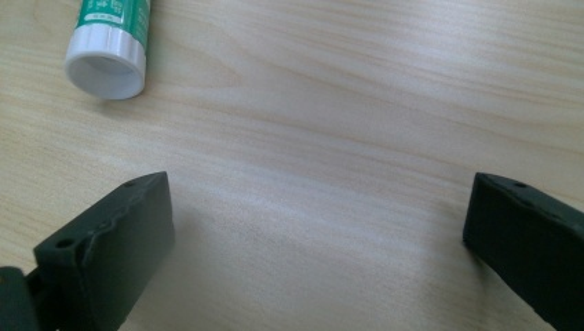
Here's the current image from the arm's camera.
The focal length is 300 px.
For point <62, 262> versus the glue stick @ <109, 47>, the deeper object is the glue stick @ <109, 47>.
In the comparison between point <503, 235> and point <19, 44>, the closer to the camera is point <503, 235>.
Seen from the camera, point <62, 75> lies at a depth of 128 millimeters.
Point <345, 286> lies at roughly 92 millimeters from the camera.
Point <75, 179> lies at roughly 106 millimeters from the camera.
The camera is separated from point <194, 65> by 130 millimeters.
